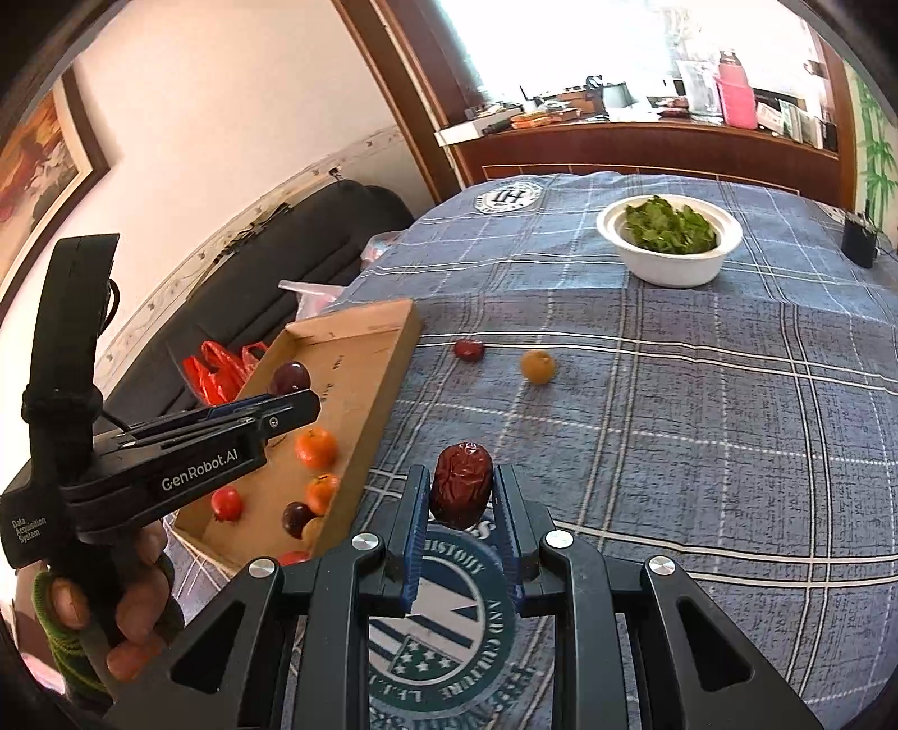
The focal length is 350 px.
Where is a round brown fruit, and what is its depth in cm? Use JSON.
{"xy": [463, 475], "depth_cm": 11.5}
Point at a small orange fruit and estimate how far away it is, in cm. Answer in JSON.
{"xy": [537, 366], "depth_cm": 24.8}
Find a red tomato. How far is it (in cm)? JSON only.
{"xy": [225, 500], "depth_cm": 25.5}
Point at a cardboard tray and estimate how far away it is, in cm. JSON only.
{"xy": [357, 353], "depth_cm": 37.3}
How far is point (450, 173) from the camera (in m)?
1.309
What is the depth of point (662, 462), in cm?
17.9
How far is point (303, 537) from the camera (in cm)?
21.3
